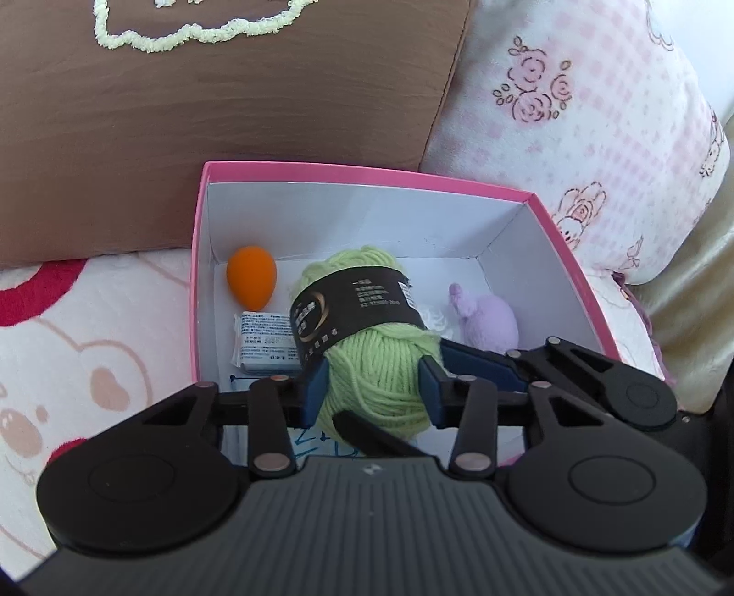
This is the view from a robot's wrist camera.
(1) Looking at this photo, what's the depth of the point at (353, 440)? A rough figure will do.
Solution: 13 centimetres
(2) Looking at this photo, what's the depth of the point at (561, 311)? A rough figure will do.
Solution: 27 centimetres
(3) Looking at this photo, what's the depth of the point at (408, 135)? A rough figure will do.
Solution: 25 centimetres
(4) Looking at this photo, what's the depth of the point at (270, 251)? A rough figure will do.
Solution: 28 centimetres
